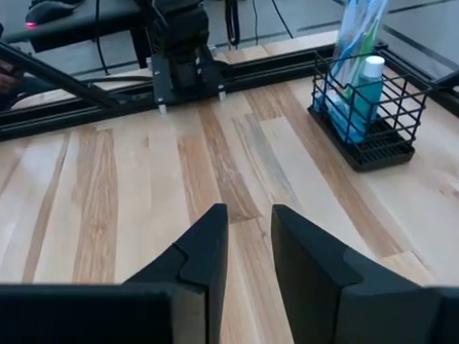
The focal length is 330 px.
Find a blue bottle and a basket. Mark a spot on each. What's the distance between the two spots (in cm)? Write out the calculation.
Blue bottle: pixel (369, 85), depth ~ 42.4 cm
Basket: pixel (369, 144), depth ~ 43.3 cm
Offset in the image plane ~ 7.5 cm
Depth offset = 43.3 - 42.4 = 0.9 cm
Distance = sqrt(offset in the image plane**2 + depth offset**2) = sqrt(7.5**2 + 0.9**2) = 7.6 cm
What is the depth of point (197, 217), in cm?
39.8
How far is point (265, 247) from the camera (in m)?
0.354
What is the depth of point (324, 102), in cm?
48.2
